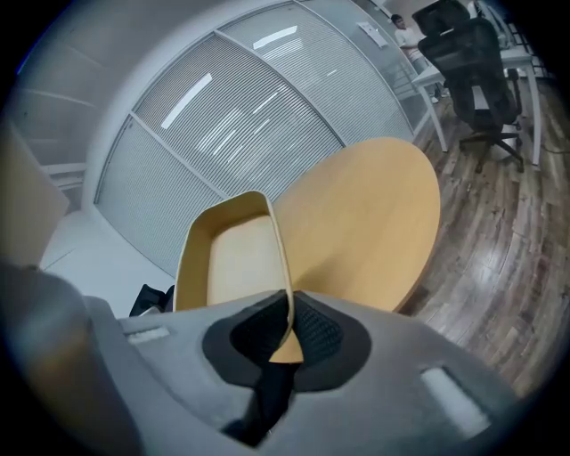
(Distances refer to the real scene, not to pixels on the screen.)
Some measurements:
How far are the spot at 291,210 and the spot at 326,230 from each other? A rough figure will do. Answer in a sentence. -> The direct distance between the spot at 291,210 and the spot at 326,230 works out to 34 cm.
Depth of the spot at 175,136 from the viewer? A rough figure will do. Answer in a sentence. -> The spot at 175,136 lies at roughly 87 cm from the camera.
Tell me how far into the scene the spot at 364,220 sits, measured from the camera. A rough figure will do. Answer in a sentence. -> The spot at 364,220 appears at a camera distance of 28 cm.
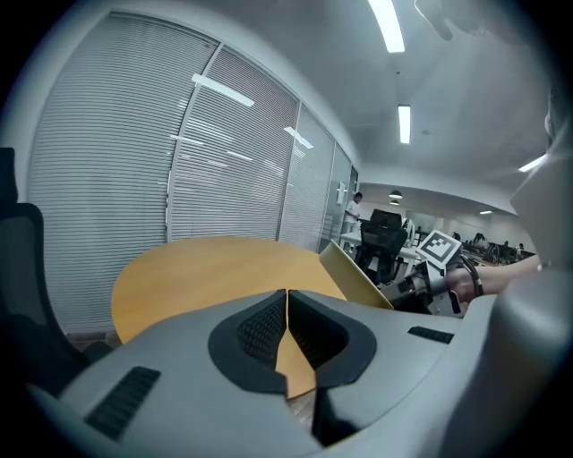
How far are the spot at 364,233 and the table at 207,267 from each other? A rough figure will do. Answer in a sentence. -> The direct distance between the spot at 364,233 and the table at 207,267 works out to 172 cm.
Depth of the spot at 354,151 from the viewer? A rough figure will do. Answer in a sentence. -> The spot at 354,151 lies at roughly 346 cm from the camera.
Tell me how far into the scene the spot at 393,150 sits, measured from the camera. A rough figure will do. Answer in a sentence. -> The spot at 393,150 appears at a camera distance of 305 cm.
